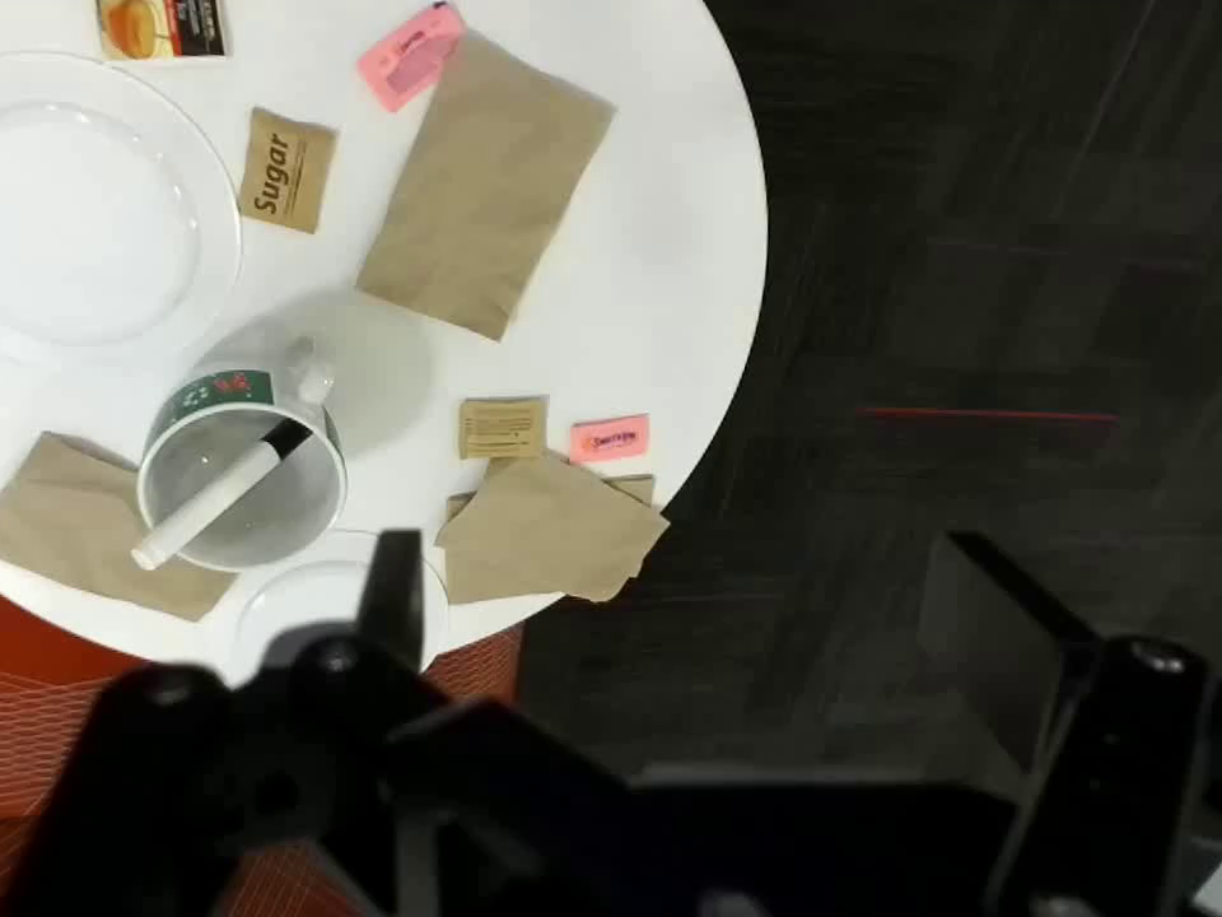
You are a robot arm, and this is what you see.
Prompt: Before the grasp: does the sugar packet at pixel (287, 173) fit within a 30 mm grip aperture? Answer yes or no.
Response: no

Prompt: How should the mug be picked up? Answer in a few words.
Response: Grip its handle or rim, keeping it upright.

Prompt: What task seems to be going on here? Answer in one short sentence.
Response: The gripper seems to be tidying or sorting items on a table, though the exact goal isn't clear.

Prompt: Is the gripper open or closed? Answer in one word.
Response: Open

Prompt: Checking: how far is the pink sweetener packet at pixel (411, 54) from my camera right now?
Response: 532 mm

Prompt: Quick one: depth of the white marker at pixel (215, 502)?
Response: 570 mm

